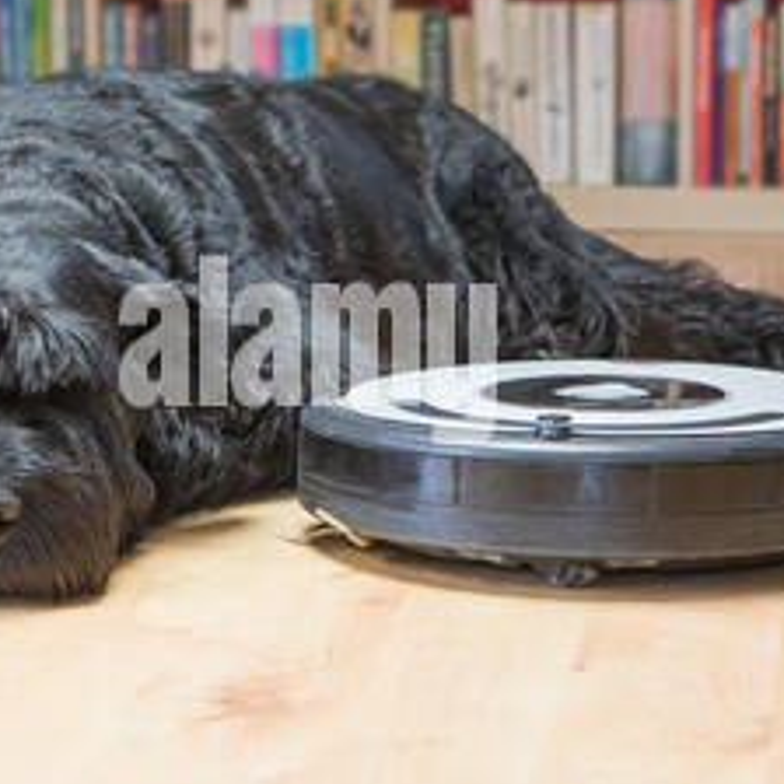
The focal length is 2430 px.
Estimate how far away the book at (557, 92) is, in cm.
477.0
